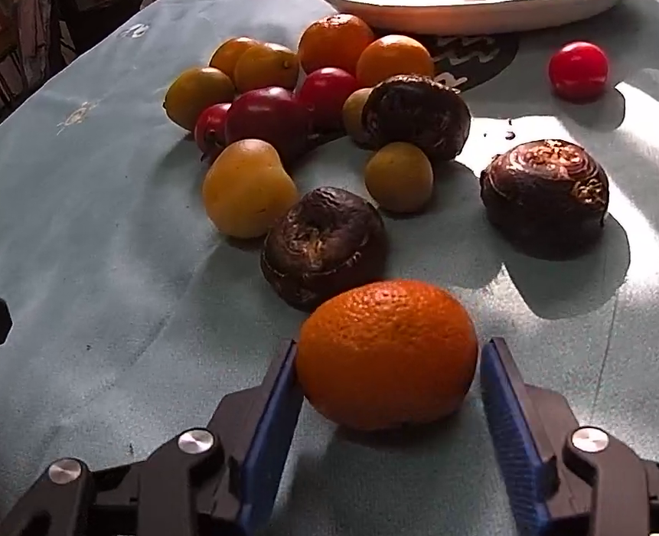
(1) Determine whether the lone red tomato is positioned farther from the camera than point <301, 279>. (yes/no)
Solution: Yes
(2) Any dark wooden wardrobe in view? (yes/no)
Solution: No
(3) Tell me how far into the scene the orange at <389, 354> sits, measured from the camera. Give it in cm. A rough figure will do. Leave out the unit.
Solution: 10
(4) In this picture, how far from the camera is point <533, 421>, in cm? A rough figure will do. Leave out the unit.
Solution: 8
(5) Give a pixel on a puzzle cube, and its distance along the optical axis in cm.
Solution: No puzzle cube in this image
